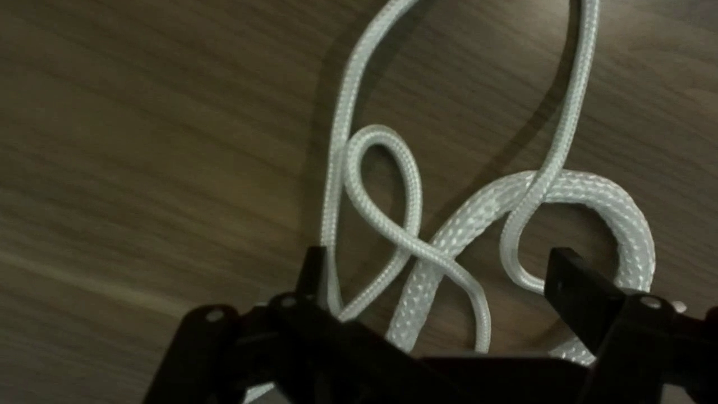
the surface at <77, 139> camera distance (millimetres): 141
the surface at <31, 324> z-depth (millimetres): 163
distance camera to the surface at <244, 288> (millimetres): 170
